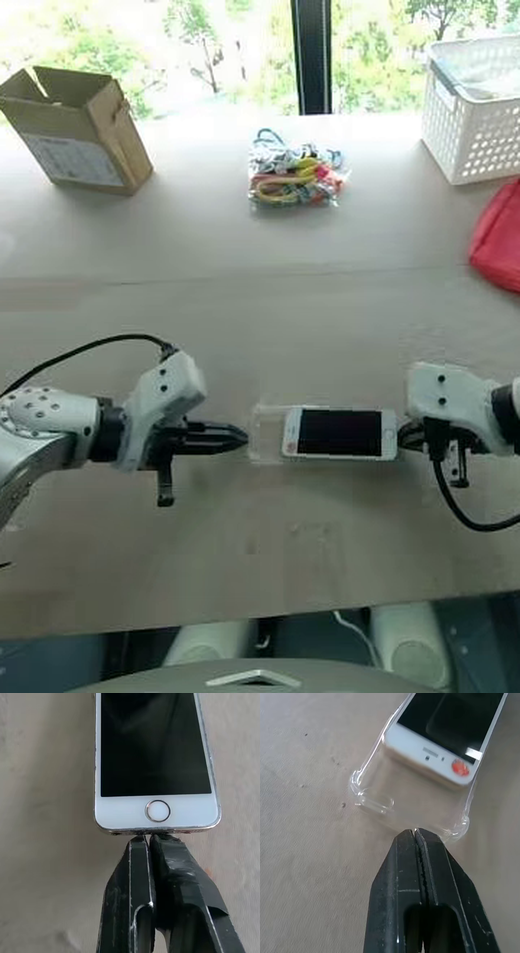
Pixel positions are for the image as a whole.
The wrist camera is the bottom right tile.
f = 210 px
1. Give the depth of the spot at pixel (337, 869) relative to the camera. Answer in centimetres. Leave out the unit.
10.0
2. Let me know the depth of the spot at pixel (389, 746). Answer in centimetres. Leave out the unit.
11.6
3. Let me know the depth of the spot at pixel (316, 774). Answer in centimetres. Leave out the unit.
11.4
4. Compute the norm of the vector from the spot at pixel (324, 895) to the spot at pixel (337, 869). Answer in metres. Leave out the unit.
0.013
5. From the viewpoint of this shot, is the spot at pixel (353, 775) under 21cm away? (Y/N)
Y
